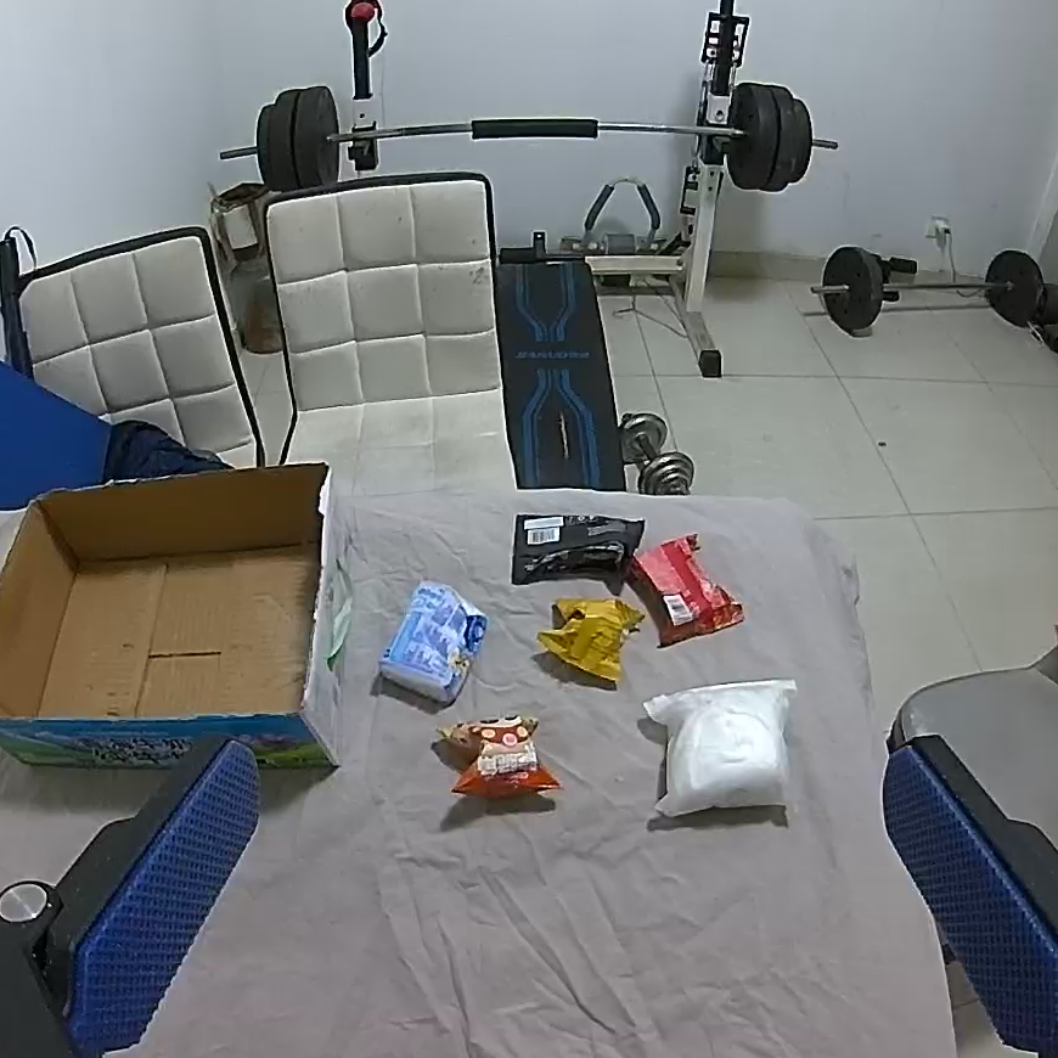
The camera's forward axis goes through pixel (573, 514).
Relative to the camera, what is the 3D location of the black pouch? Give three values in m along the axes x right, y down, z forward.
(0.010, 0.017, 0.719)
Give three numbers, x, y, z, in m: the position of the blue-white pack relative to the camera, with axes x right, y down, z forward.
(-0.110, 0.095, 0.631)
